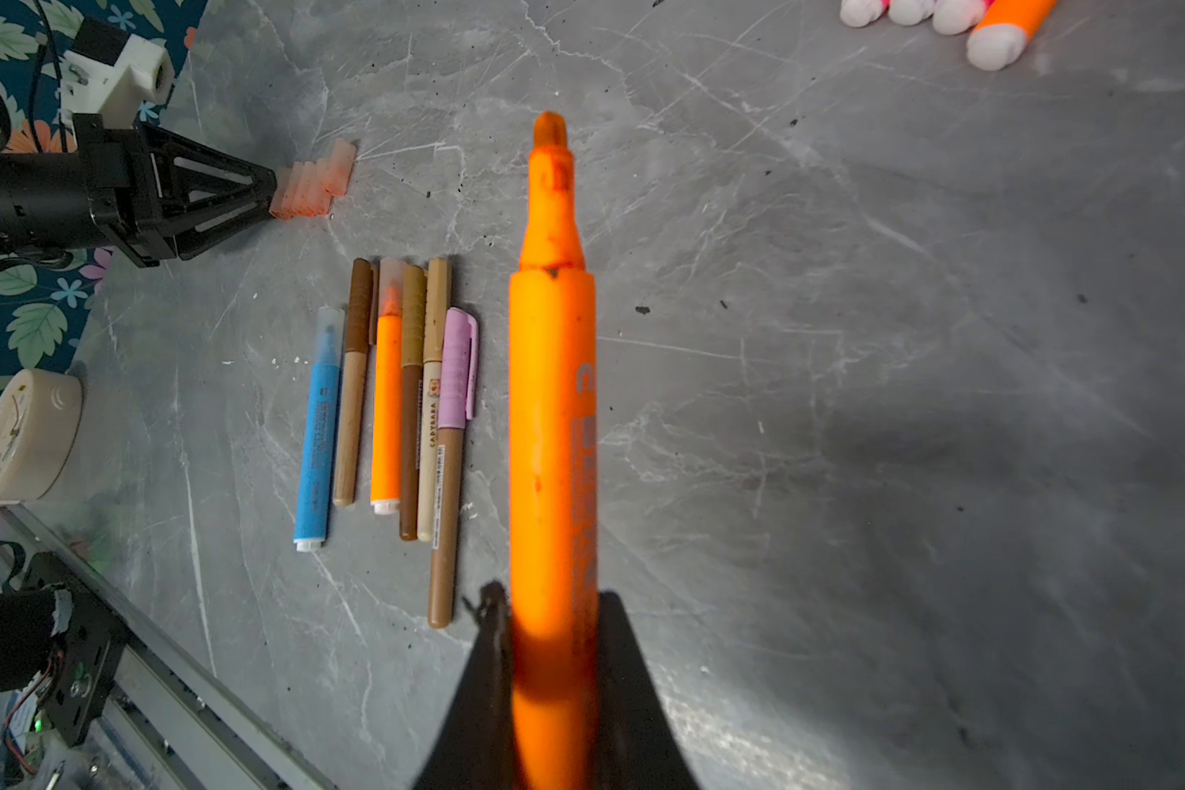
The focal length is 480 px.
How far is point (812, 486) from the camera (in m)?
0.159
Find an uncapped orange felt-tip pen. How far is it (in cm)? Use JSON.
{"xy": [552, 388], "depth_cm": 7.1}
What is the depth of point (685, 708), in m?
0.161
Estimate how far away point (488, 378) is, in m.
0.238
